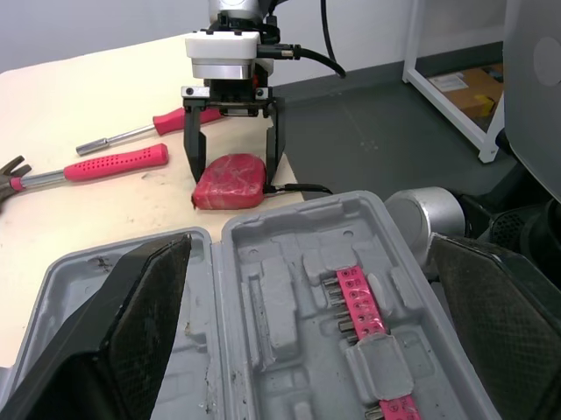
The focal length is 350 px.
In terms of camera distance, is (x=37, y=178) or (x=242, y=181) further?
(x=37, y=178)

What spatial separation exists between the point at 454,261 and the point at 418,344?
0.408 ft

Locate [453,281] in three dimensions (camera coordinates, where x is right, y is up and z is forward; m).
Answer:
(0.045, -0.019, 0.090)

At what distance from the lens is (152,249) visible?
80 millimetres

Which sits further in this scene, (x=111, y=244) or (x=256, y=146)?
(x=256, y=146)

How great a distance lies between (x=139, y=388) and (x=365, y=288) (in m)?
0.165

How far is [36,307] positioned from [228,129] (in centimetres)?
23.9

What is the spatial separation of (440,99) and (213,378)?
1595 mm

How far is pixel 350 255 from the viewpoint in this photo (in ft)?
0.742

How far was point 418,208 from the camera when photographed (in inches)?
13.20

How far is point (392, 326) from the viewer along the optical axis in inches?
7.90

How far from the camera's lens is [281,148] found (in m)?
0.298

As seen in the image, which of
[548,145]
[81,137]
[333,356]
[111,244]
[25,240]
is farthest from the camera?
[81,137]

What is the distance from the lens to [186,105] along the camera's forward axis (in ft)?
0.932

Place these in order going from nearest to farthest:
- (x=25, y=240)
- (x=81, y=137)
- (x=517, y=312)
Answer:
1. (x=517, y=312)
2. (x=25, y=240)
3. (x=81, y=137)

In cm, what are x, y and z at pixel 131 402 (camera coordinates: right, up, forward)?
(-2.7, -3.5, 6.1)

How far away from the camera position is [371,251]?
234mm

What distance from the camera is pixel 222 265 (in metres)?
0.232

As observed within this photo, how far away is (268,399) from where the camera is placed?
18.0 cm

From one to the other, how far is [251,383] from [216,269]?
0.077m

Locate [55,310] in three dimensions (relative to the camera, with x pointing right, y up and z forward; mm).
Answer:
(-157, -69, 234)

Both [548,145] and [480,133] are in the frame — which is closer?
[548,145]

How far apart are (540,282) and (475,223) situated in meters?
0.274
